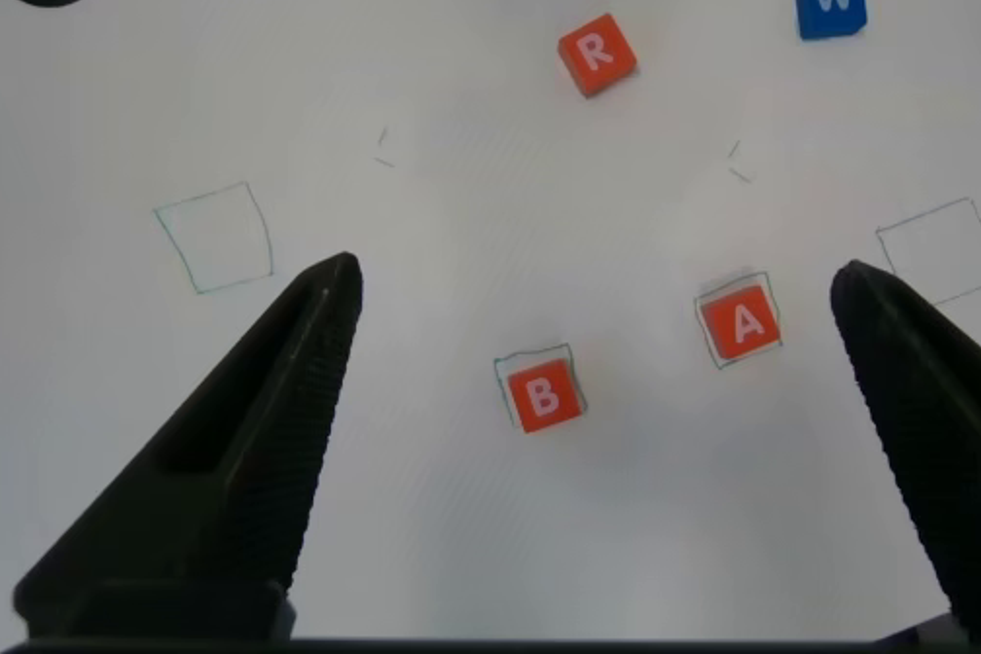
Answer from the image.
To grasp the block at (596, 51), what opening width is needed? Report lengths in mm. 32 mm
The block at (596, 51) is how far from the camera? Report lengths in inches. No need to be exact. 12 in
